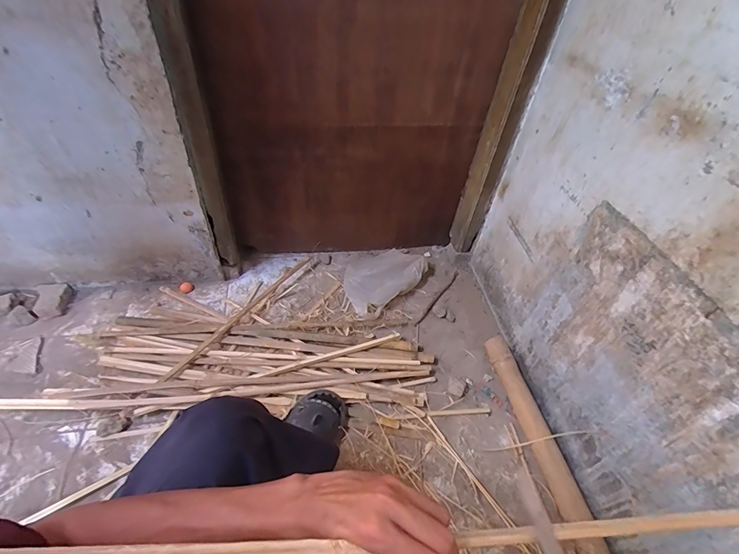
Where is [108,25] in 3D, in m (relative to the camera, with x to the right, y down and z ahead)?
(-0.569, -0.548, 0.828)

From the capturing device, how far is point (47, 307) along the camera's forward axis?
126.3 cm

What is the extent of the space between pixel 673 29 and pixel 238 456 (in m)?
0.973

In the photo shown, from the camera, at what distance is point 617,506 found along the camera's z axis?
83.3 cm

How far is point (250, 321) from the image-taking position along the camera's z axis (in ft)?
4.112

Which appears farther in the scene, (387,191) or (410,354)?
(387,191)

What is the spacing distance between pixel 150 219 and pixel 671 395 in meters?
1.363

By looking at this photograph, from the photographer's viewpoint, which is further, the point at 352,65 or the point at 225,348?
the point at 225,348

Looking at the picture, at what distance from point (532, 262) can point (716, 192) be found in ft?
1.636

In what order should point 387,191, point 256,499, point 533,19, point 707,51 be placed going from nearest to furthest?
point 256,499 → point 707,51 → point 533,19 → point 387,191

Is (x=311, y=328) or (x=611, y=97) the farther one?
(x=311, y=328)

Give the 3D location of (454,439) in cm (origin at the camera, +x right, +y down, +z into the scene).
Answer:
(23.1, 44.0, 102.9)

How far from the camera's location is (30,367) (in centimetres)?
113.0

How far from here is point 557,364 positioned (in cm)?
101.5

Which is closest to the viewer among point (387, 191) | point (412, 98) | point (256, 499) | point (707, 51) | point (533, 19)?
point (256, 499)

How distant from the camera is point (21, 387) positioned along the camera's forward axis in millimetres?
1097

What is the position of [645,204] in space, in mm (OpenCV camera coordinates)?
(531, -140, 731)

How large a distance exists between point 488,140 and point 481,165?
86 mm

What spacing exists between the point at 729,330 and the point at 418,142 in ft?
3.053

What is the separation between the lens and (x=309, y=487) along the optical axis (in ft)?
1.170

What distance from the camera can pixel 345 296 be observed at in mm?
1313

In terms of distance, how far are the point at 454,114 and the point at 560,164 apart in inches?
14.94

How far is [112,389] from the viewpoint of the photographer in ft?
3.389
